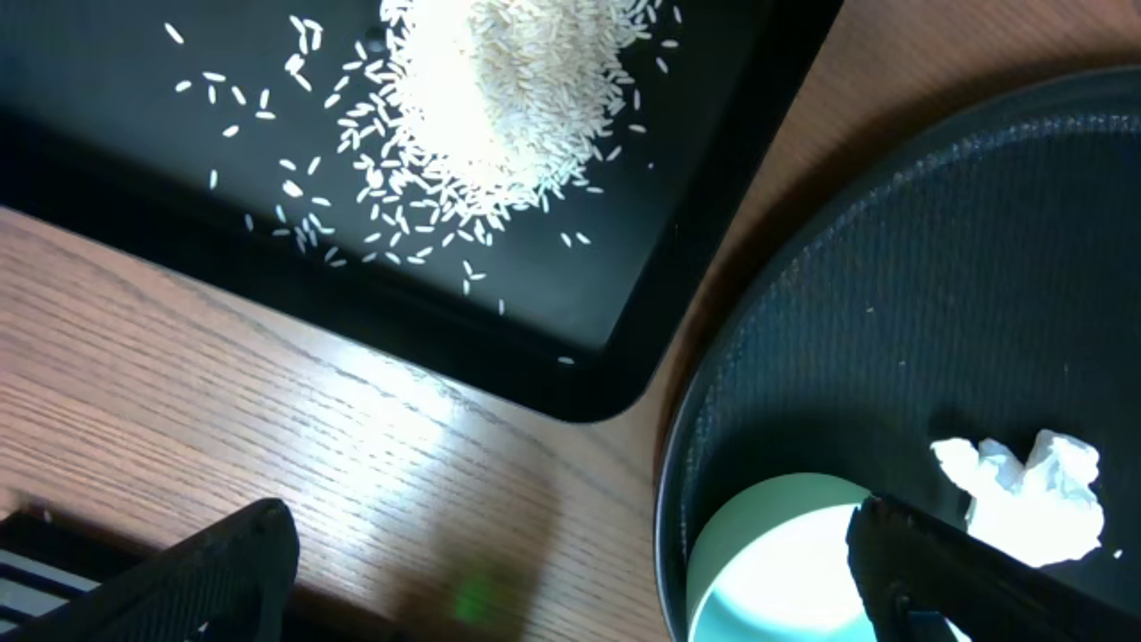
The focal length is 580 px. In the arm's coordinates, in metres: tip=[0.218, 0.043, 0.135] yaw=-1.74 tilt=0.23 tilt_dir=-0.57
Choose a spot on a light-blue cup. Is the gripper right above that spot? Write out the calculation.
Light-blue cup: at (771, 587)
Where the gripper would land: (540, 316)
Gap right in the image ~ 0.108 m
Gap up in the image ~ -0.133 m
Image right, in the arm's axes = (cos(yaw), sin(yaw)) = (cos(-1.74), sin(-1.74)) = (-0.168, -0.986)
Image up, in the arm's axes = (-sin(yaw), cos(yaw)) = (0.986, -0.168)
Move = gap right * image right + gap up * image up = 0.108 * (-0.168, -0.986) + (-0.133) * (0.986, -0.168) = (-0.149, -0.084) m
New position = tip + move = (0.218, 0.043) + (-0.149, -0.084) = (0.069, -0.041) m
Length of the move = sqrt((-0.149)**2 + (-0.084)**2) = 0.171 m
Lined up (within 0.02 m)? 0.171 >= 0.02, so no
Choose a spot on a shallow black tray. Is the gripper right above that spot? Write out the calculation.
Shallow black tray: at (116, 145)
Where the gripper would land: (540, 316)
Gap right in the image ~ -0.152 m
Gap up in the image ~ 0.065 m
Image right, in the arm's axes = (cos(yaw), sin(yaw)) = (cos(-1.74), sin(-1.74)) = (-0.168, -0.986)
Image up, in the arm's axes = (-sin(yaw), cos(yaw)) = (0.986, -0.168)
Move = gap right * image right + gap up * image up = -0.152 * (-0.168, -0.986) + 0.065 * (0.986, -0.168) = (0.090, 0.139) m
New position = tip + move = (0.218, 0.043) + (0.090, 0.139) = (0.308, 0.182) m
Length of the move = sqrt(0.090**2 + 0.139**2) = 0.166 m
Lined up (within 0.02 m)? 0.166 >= 0.02, so no
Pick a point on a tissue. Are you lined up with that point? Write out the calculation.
Tissue: at (1036, 516)
Where the gripper would land: (540, 316)
Gap right in the image ~ 0.216 m
Gap up in the image ~ -0.087 m
Image right, in the arm's axes = (cos(yaw), sin(yaw)) = (cos(-1.74), sin(-1.74)) = (-0.168, -0.986)
Image up, in the arm's axes = (-sin(yaw), cos(yaw)) = (0.986, -0.168)
Move = gap right * image right + gap up * image up = 0.216 * (-0.168, -0.986) + (-0.087) * (0.986, -0.168) = (-0.122, -0.198) m
New position = tip + move = (0.218, 0.043) + (-0.122, -0.198) = (0.096, -0.155) m
Length of the move = sqrt((-0.122)**2 + (-0.198)**2) = 0.233 m
Lined up (within 0.02 m)? 0.233 >= 0.02, so no
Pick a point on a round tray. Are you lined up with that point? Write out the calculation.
Round tray: at (933, 323)
Where the gripper would land: (540, 316)
Gap right in the image ~ 0.169 m
Gap up in the image ~ -0.005 m
Image right, in the arm's axes = (cos(yaw), sin(yaw)) = (cos(-1.74), sin(-1.74)) = (-0.168, -0.986)
Image up, in the arm's axes = (-sin(yaw), cos(yaw)) = (0.986, -0.168)
Move = gap right * image right + gap up * image up = 0.169 * (-0.168, -0.986) + (-0.005) * (0.986, -0.168) = (-0.033, -0.166) m
New position = tip + move = (0.218, 0.043) + (-0.033, -0.166) = (0.185, -0.123) m
Length of the move = sqrt((-0.033)**2 + (-0.166)**2) = 0.169 m
Lined up (within 0.02 m)? 0.169 >= 0.02, so no
